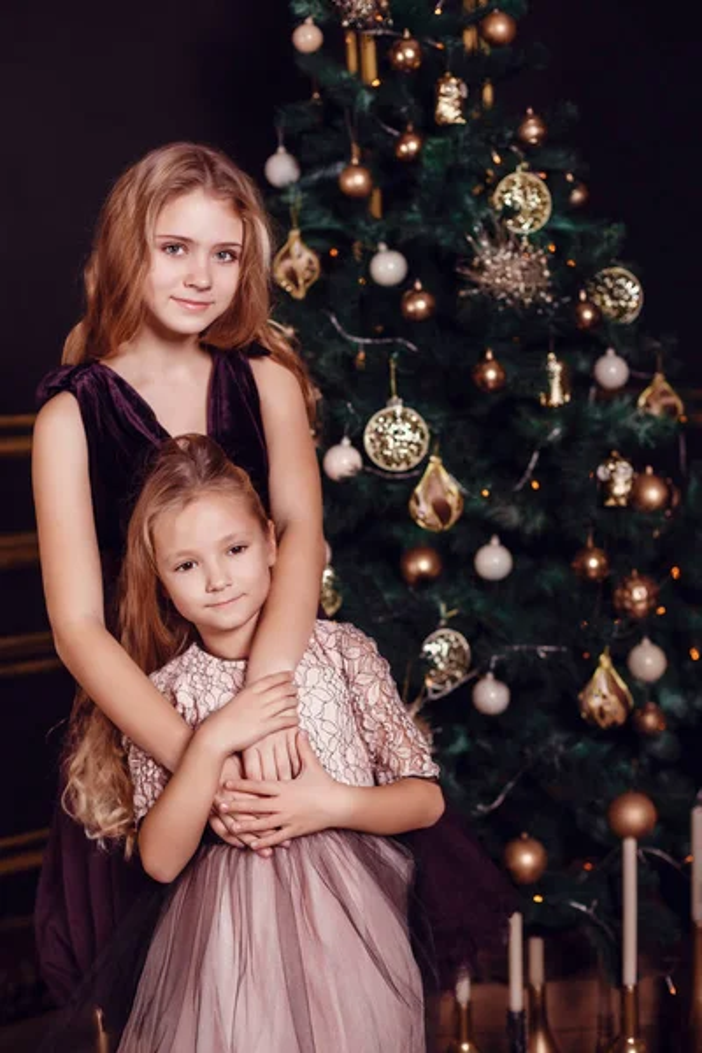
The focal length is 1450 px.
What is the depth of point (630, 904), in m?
2.58
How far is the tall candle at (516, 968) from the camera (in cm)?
265.4
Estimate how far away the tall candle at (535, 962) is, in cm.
275.6
